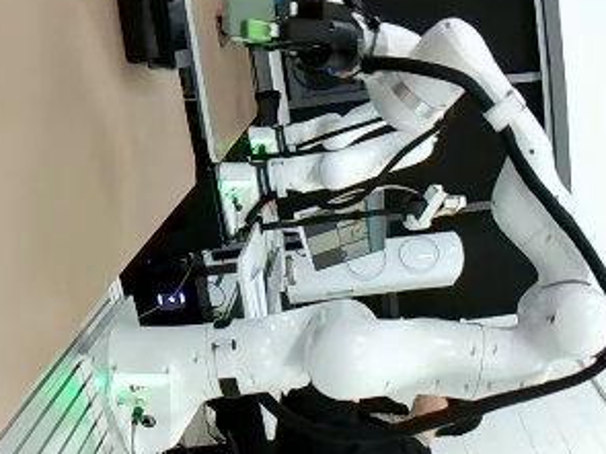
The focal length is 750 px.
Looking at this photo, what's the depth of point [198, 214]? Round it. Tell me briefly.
7 feet from the camera.

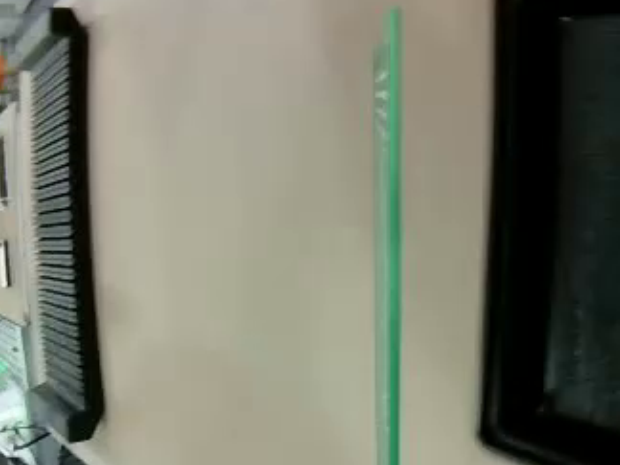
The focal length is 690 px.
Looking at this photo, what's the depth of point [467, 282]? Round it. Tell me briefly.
1 foot from the camera.

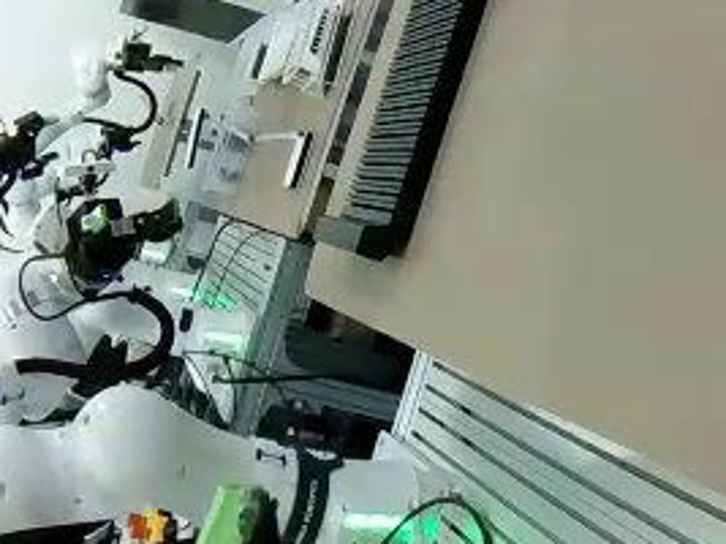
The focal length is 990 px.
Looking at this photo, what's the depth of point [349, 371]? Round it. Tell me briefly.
7 feet from the camera.

